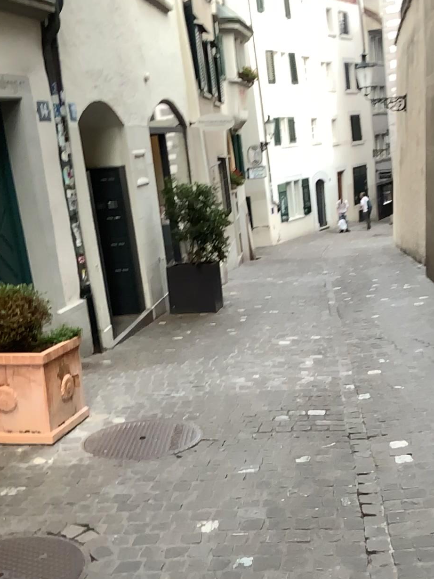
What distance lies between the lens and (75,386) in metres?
4.98

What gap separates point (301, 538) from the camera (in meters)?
3.03

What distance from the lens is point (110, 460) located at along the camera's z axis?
4.15 m

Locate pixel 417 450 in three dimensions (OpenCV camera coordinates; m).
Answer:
(1.05, 0.84, 3.84)

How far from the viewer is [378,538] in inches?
116

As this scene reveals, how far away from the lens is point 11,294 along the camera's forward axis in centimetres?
462

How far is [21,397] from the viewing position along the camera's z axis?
454 centimetres

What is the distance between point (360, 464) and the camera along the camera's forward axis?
375cm

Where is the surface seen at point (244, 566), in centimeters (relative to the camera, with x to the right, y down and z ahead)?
(10, 107, 283)

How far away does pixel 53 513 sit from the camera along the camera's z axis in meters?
3.51

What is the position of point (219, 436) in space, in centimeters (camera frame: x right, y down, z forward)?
(2, 86, 439)

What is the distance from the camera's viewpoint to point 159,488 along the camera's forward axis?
369 centimetres
